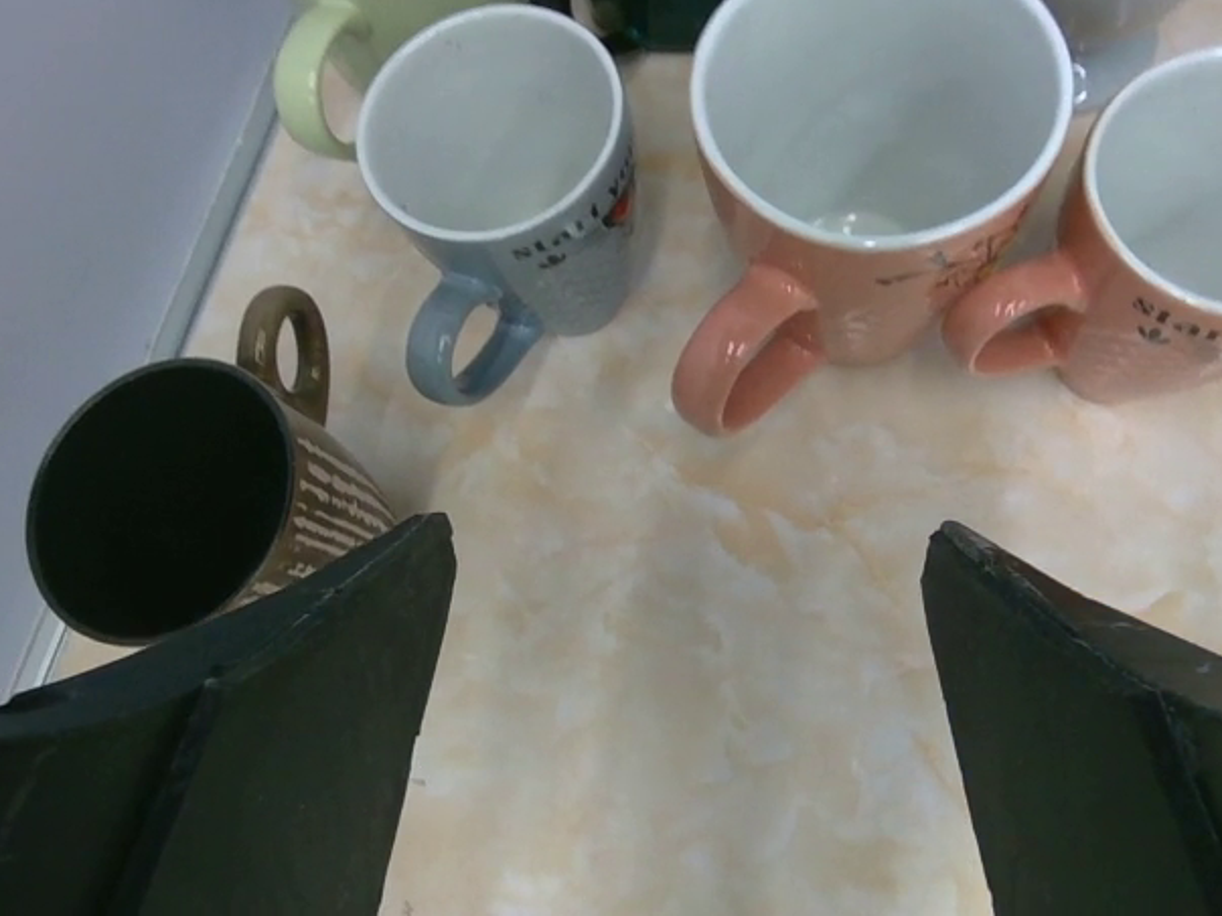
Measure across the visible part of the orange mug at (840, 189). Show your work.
Actual span ≈ 6.6 cm
Edge pixels: (705, 182), (1029, 201)
Span in pixels = √((1029 - 705)² + (201 - 182)²) = 325 px
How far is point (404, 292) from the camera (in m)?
0.306
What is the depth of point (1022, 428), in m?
0.265
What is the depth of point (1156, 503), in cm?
25.3
